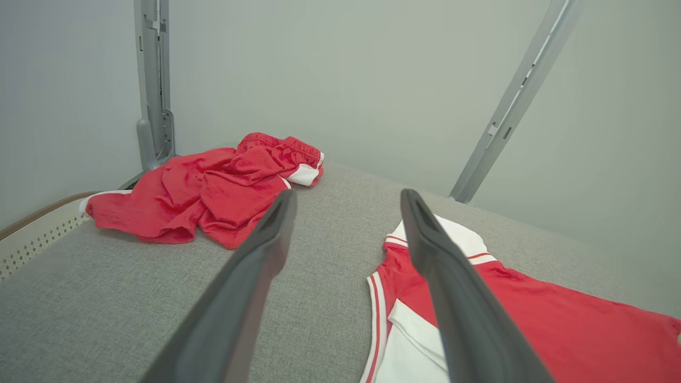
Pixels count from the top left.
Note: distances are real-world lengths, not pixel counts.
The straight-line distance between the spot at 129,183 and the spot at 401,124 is 815 millimeters.
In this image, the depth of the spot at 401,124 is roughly 764 millimeters.
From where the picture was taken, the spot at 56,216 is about 508 millimeters away.
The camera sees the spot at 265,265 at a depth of 76 millimeters.
